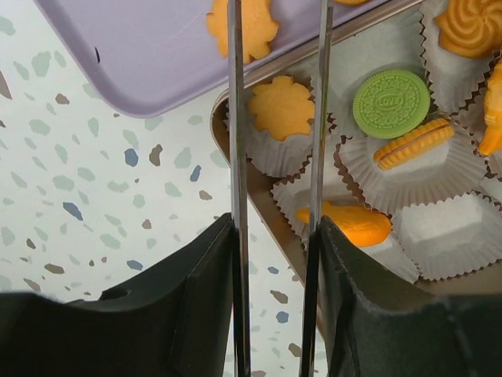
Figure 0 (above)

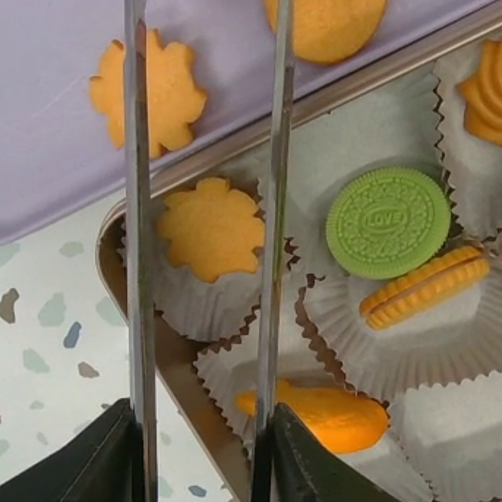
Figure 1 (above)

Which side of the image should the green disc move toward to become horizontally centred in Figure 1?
left
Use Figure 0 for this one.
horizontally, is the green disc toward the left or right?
right
